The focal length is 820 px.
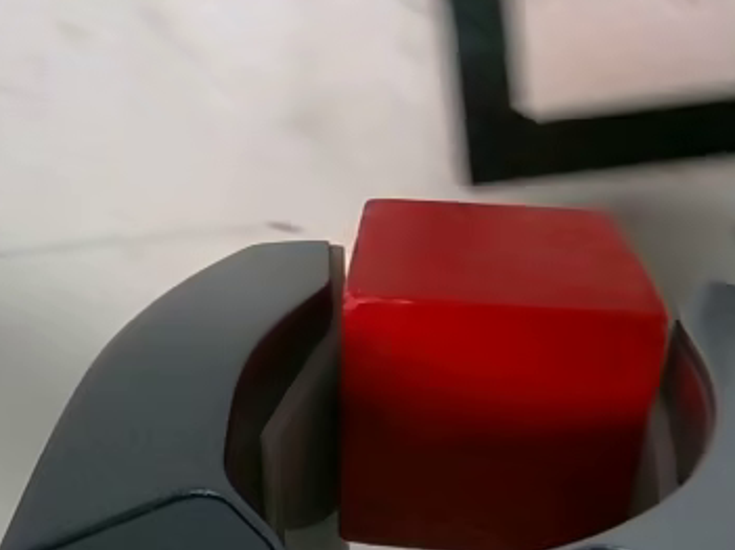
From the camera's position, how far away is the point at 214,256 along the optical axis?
0.825ft

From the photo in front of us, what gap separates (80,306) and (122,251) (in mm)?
27

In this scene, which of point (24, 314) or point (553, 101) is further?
point (24, 314)

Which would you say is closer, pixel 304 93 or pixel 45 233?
pixel 304 93

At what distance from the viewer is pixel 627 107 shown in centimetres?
21.6

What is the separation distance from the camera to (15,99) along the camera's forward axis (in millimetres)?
244

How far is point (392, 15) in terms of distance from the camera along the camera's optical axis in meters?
0.218

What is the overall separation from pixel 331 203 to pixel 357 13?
0.170 feet

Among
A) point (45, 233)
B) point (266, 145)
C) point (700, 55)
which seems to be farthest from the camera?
point (45, 233)

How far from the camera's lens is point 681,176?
0.220 m

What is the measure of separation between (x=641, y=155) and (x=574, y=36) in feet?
0.116

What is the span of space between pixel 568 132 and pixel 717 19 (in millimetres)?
42

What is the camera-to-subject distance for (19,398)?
28.7 centimetres

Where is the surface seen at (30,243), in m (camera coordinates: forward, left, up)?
(0.262, 0.110, 0.010)

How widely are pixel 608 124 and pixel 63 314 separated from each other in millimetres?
179

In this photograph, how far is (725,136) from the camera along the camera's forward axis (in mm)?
214

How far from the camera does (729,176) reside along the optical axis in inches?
8.59

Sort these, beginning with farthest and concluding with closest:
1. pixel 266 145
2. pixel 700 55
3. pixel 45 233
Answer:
pixel 45 233
pixel 266 145
pixel 700 55

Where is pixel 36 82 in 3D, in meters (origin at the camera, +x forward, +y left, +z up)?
(0.241, 0.098, 0.057)

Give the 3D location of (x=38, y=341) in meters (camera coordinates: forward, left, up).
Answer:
(0.275, 0.114, -0.023)

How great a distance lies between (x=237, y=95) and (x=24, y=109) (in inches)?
2.67

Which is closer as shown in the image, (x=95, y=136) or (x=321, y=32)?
(x=321, y=32)

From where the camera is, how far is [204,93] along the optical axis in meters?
0.233
